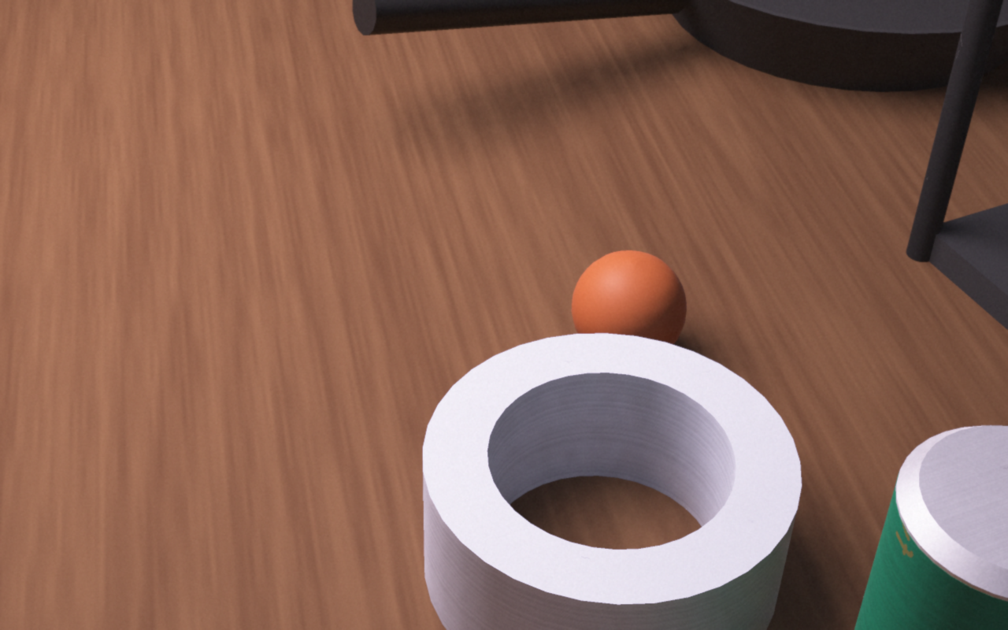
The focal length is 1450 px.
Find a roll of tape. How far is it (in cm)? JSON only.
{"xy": [609, 431], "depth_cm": 49.0}
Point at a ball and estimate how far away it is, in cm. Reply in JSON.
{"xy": [630, 298], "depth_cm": 52.1}
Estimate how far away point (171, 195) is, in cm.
62.7
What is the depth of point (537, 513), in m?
0.49
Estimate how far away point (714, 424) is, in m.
0.46
